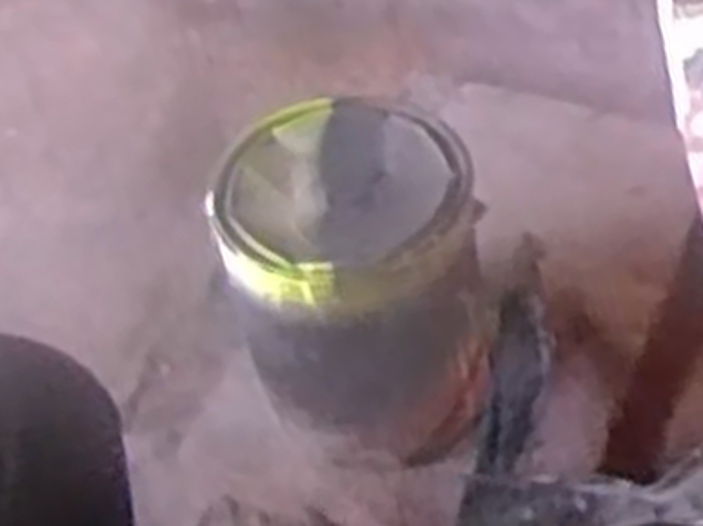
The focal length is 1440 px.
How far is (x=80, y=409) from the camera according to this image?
0.762 metres

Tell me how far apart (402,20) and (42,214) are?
369 mm

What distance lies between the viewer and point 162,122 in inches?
50.15

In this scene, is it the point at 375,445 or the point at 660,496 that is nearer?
the point at 660,496

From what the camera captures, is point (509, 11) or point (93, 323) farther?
point (509, 11)

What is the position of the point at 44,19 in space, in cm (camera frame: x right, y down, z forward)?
(-28.6, -22.9, 136.5)

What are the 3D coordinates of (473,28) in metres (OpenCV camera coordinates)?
(0.111, -0.215, 1.309)

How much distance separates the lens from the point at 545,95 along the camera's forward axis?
4.065ft

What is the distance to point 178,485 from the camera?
1027 mm

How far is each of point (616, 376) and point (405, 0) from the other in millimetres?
480

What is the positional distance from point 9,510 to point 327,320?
23.6 centimetres

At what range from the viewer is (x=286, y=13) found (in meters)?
1.367

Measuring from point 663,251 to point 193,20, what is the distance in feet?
1.718

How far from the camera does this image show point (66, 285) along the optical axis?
1.175 metres

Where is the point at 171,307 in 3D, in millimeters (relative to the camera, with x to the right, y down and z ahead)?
(-141, 35, 1144)

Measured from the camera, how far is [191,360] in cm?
109.3

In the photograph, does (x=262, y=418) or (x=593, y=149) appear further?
(x=593, y=149)

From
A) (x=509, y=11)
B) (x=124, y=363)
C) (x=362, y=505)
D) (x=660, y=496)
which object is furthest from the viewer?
(x=509, y=11)

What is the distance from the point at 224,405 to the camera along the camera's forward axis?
1.051m

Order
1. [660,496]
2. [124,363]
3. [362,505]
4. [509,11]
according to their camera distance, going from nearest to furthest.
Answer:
[660,496] → [362,505] → [124,363] → [509,11]

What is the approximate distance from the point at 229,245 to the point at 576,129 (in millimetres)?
413

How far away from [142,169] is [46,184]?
8.2 cm

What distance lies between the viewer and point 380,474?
0.978m
